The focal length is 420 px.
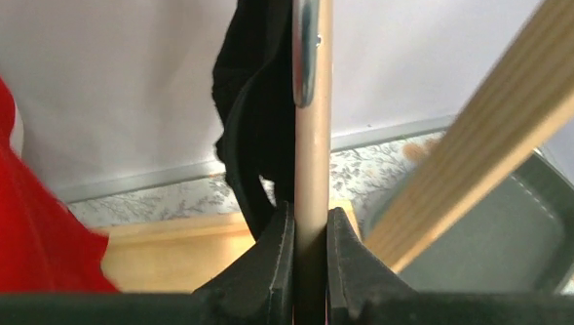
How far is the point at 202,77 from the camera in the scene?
49.4cm

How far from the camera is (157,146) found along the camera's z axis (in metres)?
0.587

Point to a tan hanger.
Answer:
(312,155)

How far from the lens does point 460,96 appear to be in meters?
0.755

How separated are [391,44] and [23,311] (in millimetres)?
581

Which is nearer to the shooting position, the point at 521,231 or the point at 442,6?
the point at 442,6

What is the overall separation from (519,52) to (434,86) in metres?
0.492

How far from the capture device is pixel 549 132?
8.57 inches

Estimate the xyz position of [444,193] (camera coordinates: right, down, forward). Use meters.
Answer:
(0.119, 0.024, 0.308)

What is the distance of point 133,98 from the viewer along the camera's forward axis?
0.491 meters

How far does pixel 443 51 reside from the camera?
61.7cm

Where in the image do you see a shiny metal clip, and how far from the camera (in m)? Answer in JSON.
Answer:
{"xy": [307, 9], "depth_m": 0.108}

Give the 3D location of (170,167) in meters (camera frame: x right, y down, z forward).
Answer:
(-0.171, 0.007, 0.635)

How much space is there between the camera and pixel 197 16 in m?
0.416

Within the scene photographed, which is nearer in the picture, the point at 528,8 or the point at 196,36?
the point at 196,36

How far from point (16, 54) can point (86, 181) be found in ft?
0.808

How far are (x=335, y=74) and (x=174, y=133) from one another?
0.763 ft

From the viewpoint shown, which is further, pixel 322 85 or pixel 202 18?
pixel 202 18

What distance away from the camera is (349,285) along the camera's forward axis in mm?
79
